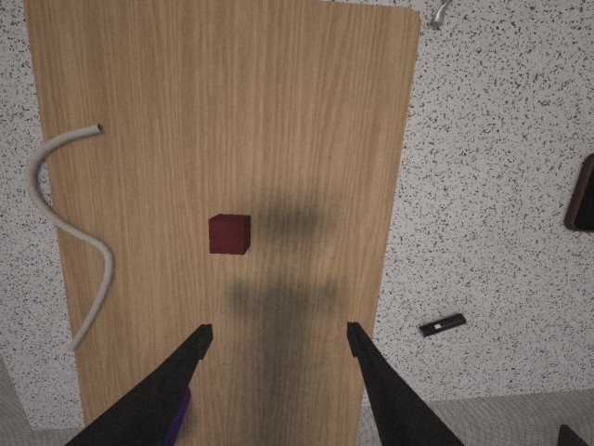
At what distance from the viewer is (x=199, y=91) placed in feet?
0.65

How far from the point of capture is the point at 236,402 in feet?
0.87

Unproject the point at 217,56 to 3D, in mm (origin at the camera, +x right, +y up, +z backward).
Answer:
(-66, 138, -194)

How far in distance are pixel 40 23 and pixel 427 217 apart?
1.205ft

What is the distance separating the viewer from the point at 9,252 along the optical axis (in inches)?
9.12

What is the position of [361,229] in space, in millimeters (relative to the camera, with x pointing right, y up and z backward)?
(61, -7, -223)

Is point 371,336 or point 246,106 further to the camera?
point 371,336

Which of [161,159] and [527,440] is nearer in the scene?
[161,159]

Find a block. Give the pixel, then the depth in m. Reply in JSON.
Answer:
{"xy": [229, 234], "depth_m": 0.195}

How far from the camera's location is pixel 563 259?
0.23 metres

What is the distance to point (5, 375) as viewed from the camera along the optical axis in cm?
119.1

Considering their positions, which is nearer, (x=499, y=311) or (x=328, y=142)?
(x=328, y=142)

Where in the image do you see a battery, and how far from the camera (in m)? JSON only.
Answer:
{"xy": [442, 325], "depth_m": 0.235}

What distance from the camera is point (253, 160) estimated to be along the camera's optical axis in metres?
0.21

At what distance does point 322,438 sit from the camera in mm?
276

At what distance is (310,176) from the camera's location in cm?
21.3

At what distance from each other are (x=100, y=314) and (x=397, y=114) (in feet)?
1.14

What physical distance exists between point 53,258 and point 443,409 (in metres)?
1.69

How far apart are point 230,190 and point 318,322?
0.16 m
